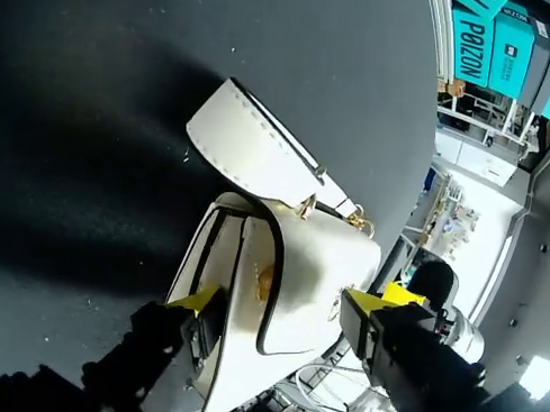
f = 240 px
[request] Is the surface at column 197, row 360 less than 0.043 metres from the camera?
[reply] nope
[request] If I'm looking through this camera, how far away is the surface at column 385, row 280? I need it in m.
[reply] 0.99 metres
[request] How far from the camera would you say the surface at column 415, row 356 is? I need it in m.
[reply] 0.05 metres
